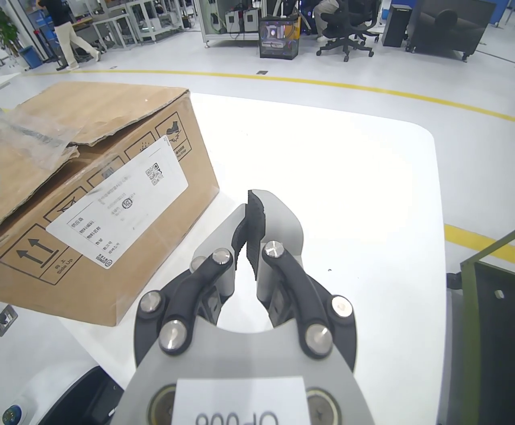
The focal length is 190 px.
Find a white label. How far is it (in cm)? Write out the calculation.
Location: (101, 226)
Endpoints: (74, 249), (179, 165)
Span in pixels = √((179 - 74)² + (249 - 165)²) = 134 px
Real span ≈ 12.8 cm
Distance = focal length · real span / span in pixels = 190 · 12.8 / 134 = 18.1 cm
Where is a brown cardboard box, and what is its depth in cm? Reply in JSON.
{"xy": [126, 210], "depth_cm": 18.9}
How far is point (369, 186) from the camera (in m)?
0.30
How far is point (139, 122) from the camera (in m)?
0.18
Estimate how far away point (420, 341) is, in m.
0.18
